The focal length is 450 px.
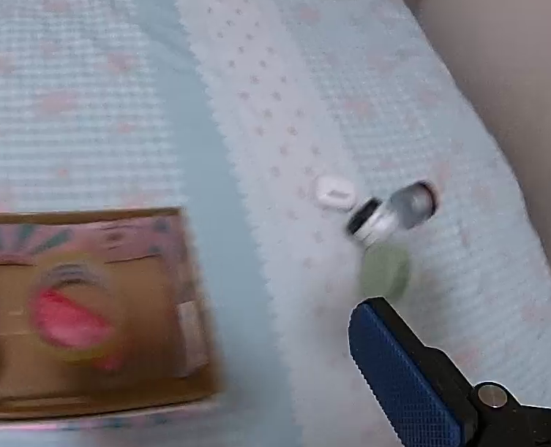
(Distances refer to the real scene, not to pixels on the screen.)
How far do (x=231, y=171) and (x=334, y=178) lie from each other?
0.143 metres

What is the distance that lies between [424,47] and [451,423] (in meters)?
0.930

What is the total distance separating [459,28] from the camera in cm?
95.7

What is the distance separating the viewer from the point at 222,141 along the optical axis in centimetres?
58.7

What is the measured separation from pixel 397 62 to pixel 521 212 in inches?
14.24

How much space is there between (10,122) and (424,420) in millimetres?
567

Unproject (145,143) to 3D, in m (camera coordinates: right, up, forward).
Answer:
(-0.162, 0.101, 0.544)

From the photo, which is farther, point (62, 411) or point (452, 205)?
point (452, 205)

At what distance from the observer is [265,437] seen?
1.450ft

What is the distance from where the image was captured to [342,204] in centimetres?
60.2

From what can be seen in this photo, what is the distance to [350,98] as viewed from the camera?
27.82 inches

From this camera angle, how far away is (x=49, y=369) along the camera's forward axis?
1.267ft

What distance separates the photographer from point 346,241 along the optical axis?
58.8 cm

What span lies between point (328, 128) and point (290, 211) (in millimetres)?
163

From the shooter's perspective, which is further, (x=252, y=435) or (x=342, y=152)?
(x=342, y=152)

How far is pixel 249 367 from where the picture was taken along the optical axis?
1.545ft

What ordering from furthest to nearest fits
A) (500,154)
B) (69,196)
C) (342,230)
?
1. (500,154)
2. (342,230)
3. (69,196)

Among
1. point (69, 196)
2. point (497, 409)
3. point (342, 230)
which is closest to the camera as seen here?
point (497, 409)

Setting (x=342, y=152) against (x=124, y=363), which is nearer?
(x=124, y=363)

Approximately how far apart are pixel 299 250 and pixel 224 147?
0.166 metres

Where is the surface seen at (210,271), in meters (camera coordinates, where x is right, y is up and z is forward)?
(-0.072, -0.054, 0.505)

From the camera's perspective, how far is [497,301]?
0.628 meters

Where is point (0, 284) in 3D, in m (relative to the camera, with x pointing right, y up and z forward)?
(-0.280, -0.070, 0.402)
